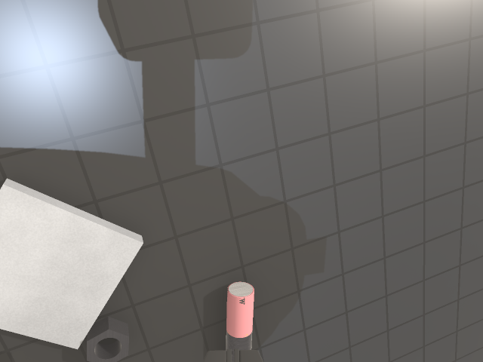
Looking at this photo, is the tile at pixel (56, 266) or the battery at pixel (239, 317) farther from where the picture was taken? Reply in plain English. The battery sits farther back.
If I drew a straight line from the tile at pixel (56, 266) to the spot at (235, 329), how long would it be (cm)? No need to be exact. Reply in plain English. It's about 9 cm.
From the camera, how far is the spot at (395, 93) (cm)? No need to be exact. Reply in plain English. Somewhere near 21 cm.
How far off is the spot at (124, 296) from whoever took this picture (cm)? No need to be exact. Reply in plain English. That's 20 cm.
